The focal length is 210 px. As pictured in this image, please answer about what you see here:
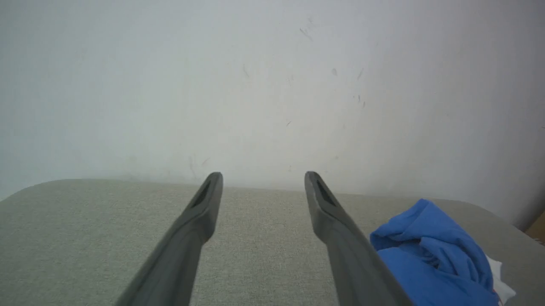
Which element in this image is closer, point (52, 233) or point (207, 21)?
point (52, 233)

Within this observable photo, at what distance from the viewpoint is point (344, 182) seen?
62.6 centimetres

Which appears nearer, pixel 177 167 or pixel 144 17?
pixel 144 17

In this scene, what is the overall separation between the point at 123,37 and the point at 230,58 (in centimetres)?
21.5

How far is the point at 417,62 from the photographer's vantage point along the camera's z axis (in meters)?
0.492

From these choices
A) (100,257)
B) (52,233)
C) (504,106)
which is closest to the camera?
(100,257)

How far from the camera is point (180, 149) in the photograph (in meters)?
0.528

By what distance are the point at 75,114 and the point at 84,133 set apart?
0.047 meters

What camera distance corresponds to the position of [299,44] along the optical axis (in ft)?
1.468

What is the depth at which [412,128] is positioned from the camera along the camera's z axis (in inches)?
22.44

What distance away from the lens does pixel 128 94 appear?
0.456 metres

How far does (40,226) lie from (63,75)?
1.095 feet

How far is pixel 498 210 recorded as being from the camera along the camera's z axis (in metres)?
0.769

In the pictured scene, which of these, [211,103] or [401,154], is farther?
[401,154]

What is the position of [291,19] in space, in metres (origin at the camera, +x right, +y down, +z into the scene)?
(0.040, -0.296, 0.425)

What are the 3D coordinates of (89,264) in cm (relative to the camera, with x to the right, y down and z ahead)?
(-21.8, 12.3, 23.8)

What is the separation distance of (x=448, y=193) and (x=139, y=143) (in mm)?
961

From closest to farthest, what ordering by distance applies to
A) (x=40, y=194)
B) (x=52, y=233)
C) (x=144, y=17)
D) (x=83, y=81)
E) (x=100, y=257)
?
1. (x=100, y=257)
2. (x=52, y=233)
3. (x=40, y=194)
4. (x=144, y=17)
5. (x=83, y=81)

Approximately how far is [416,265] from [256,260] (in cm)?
18.3

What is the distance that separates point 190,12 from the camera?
40.0 cm

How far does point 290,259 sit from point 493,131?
76.5cm

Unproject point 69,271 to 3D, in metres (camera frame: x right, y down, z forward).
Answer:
(-0.233, 0.126, 0.226)

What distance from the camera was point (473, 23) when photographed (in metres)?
0.466
